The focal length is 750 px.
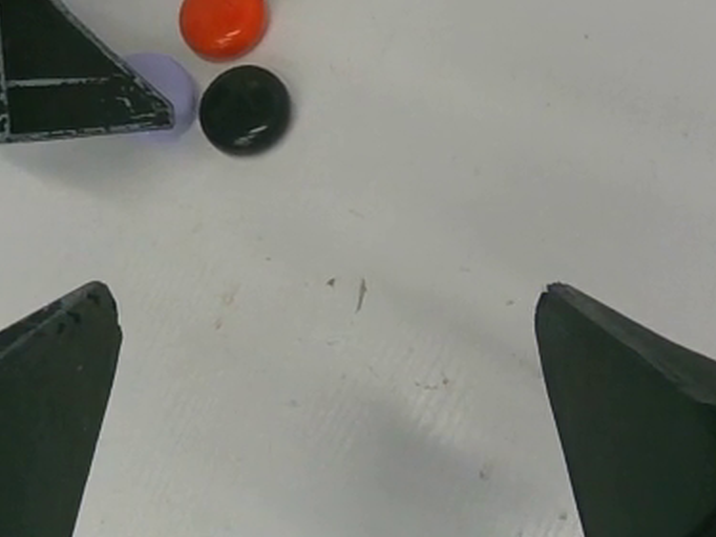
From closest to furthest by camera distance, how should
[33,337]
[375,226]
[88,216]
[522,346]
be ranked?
[33,337], [522,346], [375,226], [88,216]

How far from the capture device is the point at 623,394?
0.360 ft

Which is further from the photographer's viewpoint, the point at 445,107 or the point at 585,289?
the point at 445,107

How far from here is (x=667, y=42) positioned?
36.4 centimetres

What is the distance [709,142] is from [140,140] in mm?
291

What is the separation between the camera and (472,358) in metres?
0.348

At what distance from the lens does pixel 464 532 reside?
0.333 metres

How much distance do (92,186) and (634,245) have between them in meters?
0.282

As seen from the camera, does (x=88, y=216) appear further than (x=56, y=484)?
Yes

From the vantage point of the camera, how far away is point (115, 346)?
0.149 m

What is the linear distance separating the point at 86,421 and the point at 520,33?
0.317m

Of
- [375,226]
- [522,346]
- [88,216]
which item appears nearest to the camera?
[522,346]

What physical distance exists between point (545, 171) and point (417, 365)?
0.112 metres

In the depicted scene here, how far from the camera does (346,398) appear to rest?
1.161ft

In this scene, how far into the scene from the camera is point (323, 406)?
35.5cm

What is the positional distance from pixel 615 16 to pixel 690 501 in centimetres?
33.4

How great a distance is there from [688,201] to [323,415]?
196 mm

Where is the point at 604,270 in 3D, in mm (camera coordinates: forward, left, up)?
(346, -113, 0)

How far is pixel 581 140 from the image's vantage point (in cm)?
36.1

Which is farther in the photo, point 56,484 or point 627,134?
point 627,134

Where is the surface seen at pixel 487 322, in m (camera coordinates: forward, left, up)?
(0.350, -0.060, -0.024)

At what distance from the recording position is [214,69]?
40.5 cm

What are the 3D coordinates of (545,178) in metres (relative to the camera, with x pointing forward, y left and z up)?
(0.360, -0.090, 0.044)
